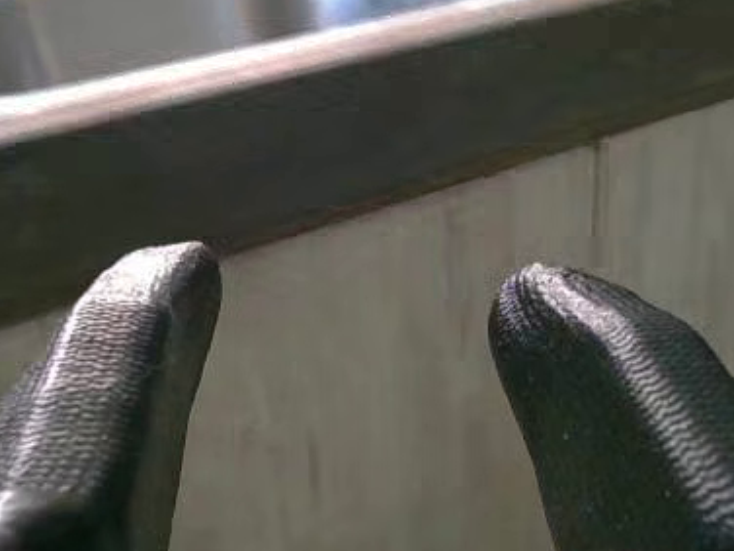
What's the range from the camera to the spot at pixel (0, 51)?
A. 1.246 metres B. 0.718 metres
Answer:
B
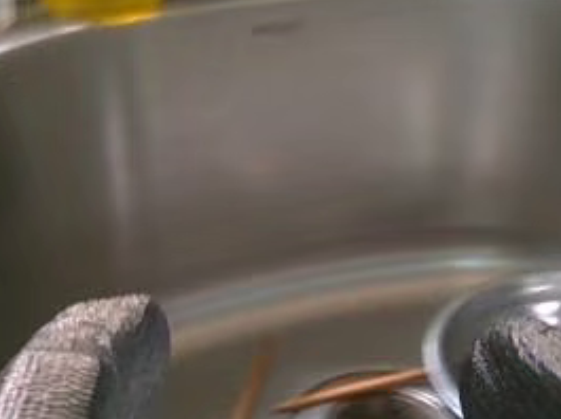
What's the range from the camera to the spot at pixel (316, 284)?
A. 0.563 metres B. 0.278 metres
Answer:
A
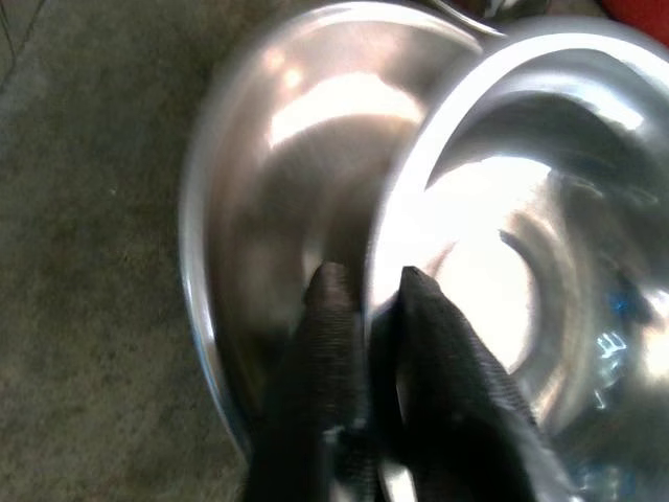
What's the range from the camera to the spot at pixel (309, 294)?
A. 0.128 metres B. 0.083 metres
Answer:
B
